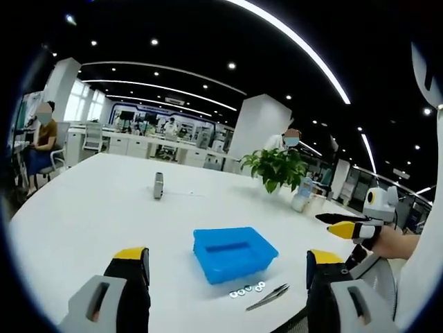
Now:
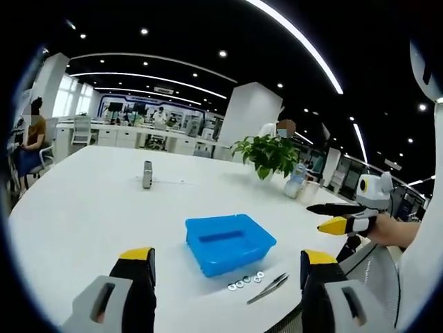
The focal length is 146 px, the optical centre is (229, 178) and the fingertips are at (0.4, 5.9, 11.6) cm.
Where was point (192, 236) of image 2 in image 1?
[199, 246]
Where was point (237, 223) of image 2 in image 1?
[243, 235]
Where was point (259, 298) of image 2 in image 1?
[259, 305]
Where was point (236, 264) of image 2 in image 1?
[239, 273]
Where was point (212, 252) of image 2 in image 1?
[218, 261]
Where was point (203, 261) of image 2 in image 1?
[208, 269]
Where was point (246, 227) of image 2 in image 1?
[251, 239]
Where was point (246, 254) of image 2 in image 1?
[249, 265]
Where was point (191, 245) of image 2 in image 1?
[197, 254]
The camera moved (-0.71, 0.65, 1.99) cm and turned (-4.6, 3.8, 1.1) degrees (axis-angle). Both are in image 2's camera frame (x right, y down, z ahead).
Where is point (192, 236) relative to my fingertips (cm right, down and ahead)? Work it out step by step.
Match in image 1: (199, 246)
Lens distortion: small
With the camera's turn undone = (199, 246) rotated by (4.6, -3.8, -1.1) degrees = (191, 234)
Parallax in y = 234 − 236 = -2 px, too small to triangulate
Depth ≈ 24.0 cm
Right of the camera ≈ -6.5 cm
Down from the camera ≈ 10.3 cm
From the fingertips = (right, down, depth) − fingertips = (-6.5, 10.3, 24.0) − (0.4, 5.9, 11.6) = (-6.9, 4.4, 12.4) cm
Between the fingers? no
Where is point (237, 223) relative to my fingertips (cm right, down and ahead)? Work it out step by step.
Match in image 1: (243, 235)
Lens distortion: small
With the camera's turn undone = (243, 235) rotated by (4.6, -3.8, -1.1) degrees = (234, 221)
Parallax in x = 234 − 237 = -3 px, too small to triangulate
Depth ≈ 35.6 cm
Right of the camera ≈ 2.1 cm
Down from the camera ≈ 11.3 cm
From the fingertips = (right, down, depth) − fingertips = (2.1, 11.3, 35.6) − (0.4, 5.9, 11.6) = (1.7, 5.4, 24.0) cm
Between the fingers? no
